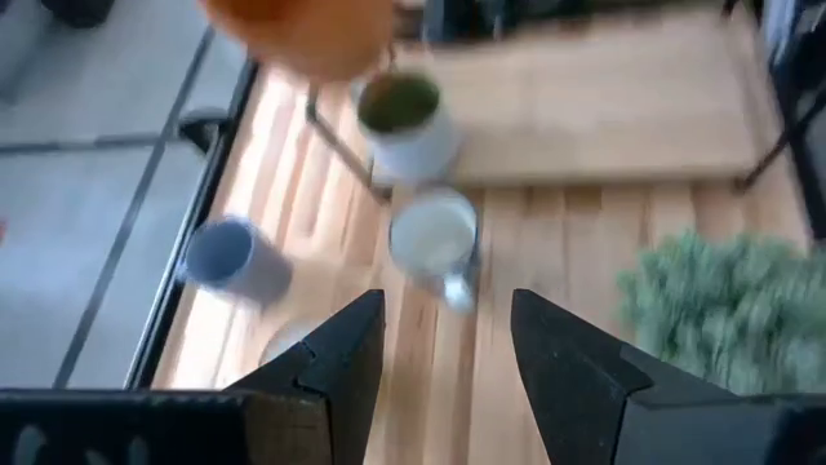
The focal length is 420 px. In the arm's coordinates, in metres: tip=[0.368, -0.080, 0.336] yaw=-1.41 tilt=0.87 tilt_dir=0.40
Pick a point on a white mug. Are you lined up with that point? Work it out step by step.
White mug: pixel (434, 233)
Going straight down, the gripper lands at: (525, 417)
Error right in the image ~ -0.064 m
Error up in the image ~ 0.166 m
Image right, in the arm's axes = (cos(yaw), sin(yaw)) = (cos(-1.41), sin(-1.41)) = (0.160, -0.987)
Image up, in the arm's axes = (-sin(yaw), cos(yaw)) = (0.987, 0.160)
Move = error right * image right + error up * image up = -0.064 * (0.160, -0.987) + 0.166 * (0.987, 0.160) = (0.154, 0.090) m
New position = tip + move = (0.368, -0.080) + (0.154, 0.090) = (0.522, 0.010) m
Distance to move = sqrt(0.154**2 + 0.090**2) = 0.178 m
Lined up (within 0.02 m)? 0.178 >= 0.02, so no
